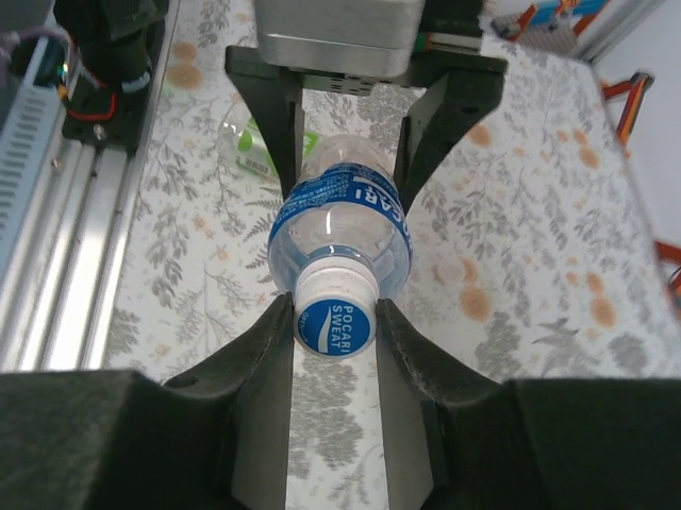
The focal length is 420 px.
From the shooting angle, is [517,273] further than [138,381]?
Yes

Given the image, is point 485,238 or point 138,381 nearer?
point 138,381

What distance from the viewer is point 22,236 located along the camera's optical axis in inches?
14.74

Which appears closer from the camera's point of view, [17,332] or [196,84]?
[17,332]

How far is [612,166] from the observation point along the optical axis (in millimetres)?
676

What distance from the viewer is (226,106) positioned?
0.50 meters

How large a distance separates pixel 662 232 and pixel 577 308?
26.0 centimetres

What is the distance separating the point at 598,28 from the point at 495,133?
38.1cm

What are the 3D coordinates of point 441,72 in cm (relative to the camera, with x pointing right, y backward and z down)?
(3.8, -16.2, -7.0)

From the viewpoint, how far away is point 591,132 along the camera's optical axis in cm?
69.6

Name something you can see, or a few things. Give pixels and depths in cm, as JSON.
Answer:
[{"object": "cap", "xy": [335, 320], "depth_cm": 13.9}]

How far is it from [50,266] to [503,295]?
48.0 centimetres

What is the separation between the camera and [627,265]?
0.59 metres

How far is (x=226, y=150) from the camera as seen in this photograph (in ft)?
1.55

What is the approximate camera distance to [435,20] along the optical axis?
0.15m

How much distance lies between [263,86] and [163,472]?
159mm

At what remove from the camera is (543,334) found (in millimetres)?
504

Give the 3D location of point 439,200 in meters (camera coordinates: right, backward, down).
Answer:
(0.125, -0.537, -0.068)
